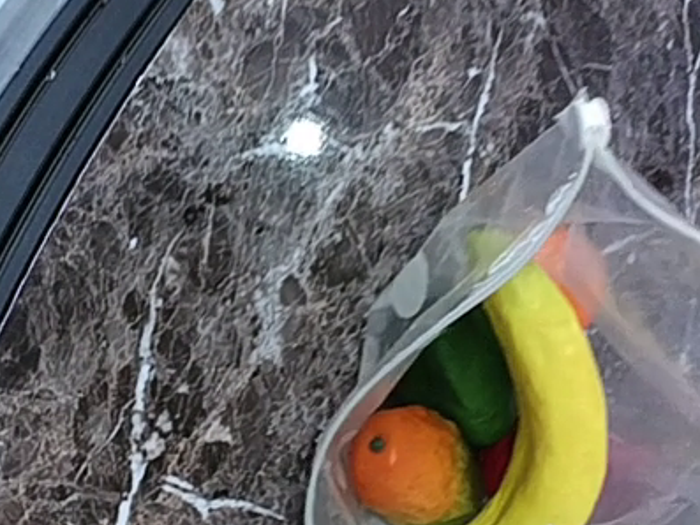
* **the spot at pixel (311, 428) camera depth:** 32.0 cm
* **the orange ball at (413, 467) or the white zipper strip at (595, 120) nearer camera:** the white zipper strip
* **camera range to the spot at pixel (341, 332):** 33.2 cm
